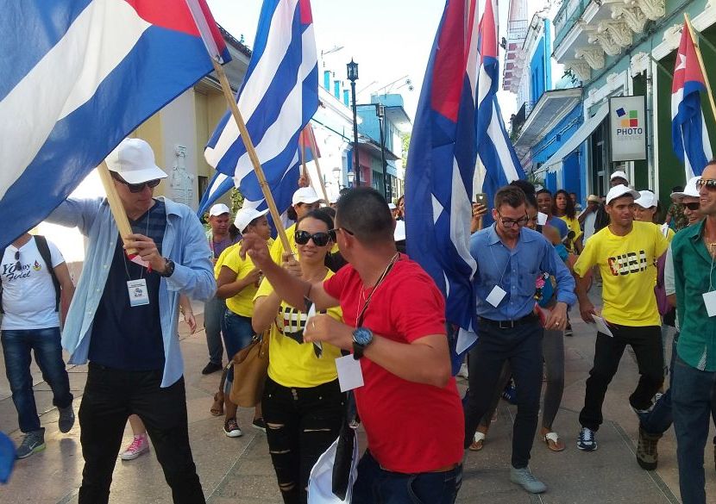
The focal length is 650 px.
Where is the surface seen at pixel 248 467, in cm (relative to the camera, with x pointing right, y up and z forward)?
(-78, -153, 465)

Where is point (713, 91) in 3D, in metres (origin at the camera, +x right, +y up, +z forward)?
(6.02, 2.71, 11.06)

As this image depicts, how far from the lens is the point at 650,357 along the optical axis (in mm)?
4695

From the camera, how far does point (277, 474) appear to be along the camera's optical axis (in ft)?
10.8

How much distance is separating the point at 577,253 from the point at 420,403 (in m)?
7.16

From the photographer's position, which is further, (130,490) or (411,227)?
(130,490)

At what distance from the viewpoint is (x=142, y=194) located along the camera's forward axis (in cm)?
300

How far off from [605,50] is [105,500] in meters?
16.9

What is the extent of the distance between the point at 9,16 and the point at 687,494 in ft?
12.1

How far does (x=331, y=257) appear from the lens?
11.9 ft

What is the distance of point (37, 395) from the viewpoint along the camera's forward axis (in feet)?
21.5

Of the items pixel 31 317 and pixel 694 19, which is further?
pixel 694 19

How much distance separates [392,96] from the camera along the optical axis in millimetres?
70562

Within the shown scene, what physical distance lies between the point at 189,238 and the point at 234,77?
52.5ft

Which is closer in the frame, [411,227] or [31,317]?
[411,227]

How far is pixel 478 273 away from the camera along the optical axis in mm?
4266

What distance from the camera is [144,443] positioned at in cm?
492

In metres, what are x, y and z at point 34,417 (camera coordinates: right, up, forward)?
(-2.48, -1.27, 5.00)

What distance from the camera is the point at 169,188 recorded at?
15688 mm

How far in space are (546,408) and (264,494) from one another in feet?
7.10

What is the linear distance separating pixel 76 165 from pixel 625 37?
15.4 metres

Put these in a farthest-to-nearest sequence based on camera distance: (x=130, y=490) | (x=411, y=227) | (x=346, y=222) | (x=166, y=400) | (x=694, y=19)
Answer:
1. (x=694, y=19)
2. (x=130, y=490)
3. (x=411, y=227)
4. (x=166, y=400)
5. (x=346, y=222)

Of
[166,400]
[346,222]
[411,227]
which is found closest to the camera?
[346,222]
